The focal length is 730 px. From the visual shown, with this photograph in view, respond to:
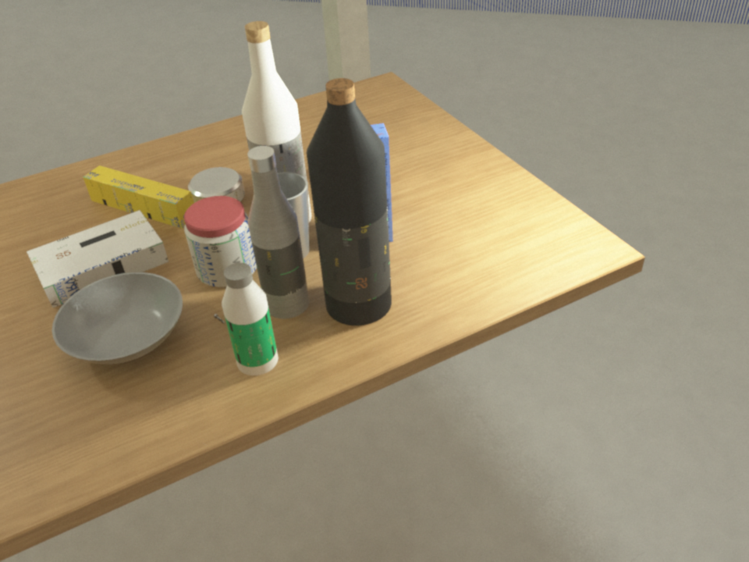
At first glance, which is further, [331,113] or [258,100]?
[258,100]

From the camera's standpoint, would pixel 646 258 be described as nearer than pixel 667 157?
Yes

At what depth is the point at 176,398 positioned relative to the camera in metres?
0.85

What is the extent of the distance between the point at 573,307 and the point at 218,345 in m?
1.44

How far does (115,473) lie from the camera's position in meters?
0.78

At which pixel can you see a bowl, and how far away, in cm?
(118, 318), 95.8 cm

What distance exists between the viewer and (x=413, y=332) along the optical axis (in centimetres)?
91.6

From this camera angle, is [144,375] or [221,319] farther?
[221,319]

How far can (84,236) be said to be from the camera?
3.428ft

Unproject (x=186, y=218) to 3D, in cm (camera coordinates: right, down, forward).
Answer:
(-24.7, -8.3, 95.6)

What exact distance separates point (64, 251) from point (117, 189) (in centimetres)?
15.2

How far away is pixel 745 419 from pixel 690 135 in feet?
4.62

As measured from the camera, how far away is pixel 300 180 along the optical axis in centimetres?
100.1

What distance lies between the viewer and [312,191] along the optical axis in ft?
2.72

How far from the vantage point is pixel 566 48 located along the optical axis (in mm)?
3483

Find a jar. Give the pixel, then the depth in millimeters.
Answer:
(218, 237), 945 millimeters

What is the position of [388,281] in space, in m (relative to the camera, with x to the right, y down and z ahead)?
(0.017, 0.000, 0.918)

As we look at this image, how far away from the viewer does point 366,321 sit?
92.8 cm

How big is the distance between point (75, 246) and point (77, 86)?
9.007 ft
